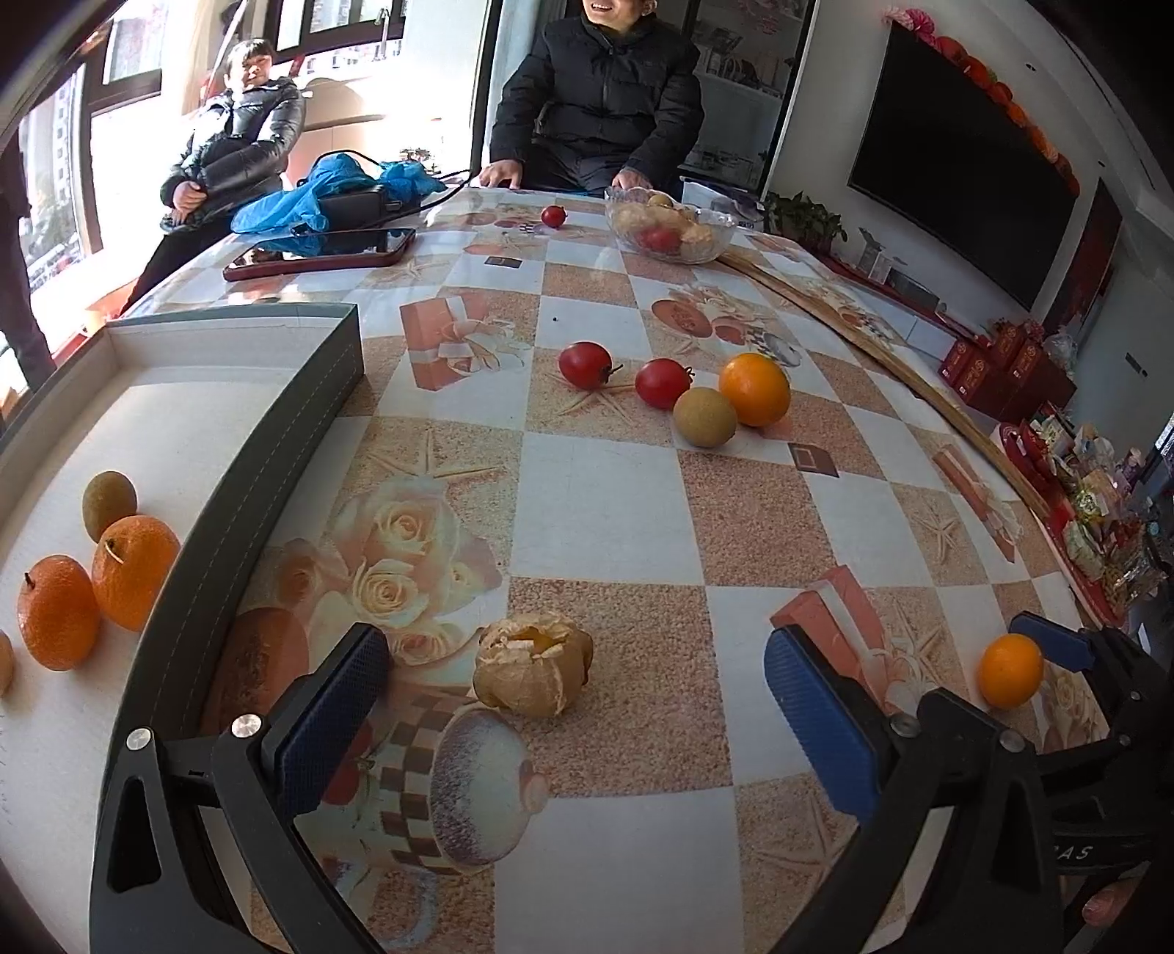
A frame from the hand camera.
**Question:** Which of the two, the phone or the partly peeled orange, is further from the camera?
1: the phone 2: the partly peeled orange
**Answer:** 1

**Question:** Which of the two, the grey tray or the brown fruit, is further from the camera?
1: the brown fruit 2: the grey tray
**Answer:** 1

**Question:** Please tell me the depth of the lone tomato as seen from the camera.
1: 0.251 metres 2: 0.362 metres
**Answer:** 2

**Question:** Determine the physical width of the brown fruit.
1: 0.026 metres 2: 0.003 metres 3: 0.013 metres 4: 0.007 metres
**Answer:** 1

